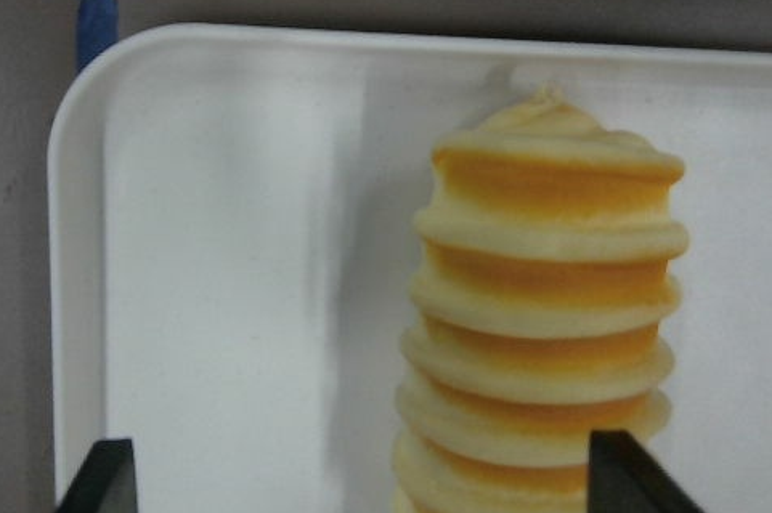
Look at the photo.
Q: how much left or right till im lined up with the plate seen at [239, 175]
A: The side-to-side move that centers the gripper on the plate seen at [239, 175] is 28 mm left.
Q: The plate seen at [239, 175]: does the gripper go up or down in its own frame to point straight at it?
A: To aim directly at the plate seen at [239, 175], the end effector must shift, in its own frame, up.
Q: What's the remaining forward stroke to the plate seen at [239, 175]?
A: The forward offset of the plate seen at [239, 175] from the gripper's fingertips along the approach axis is 37 mm.
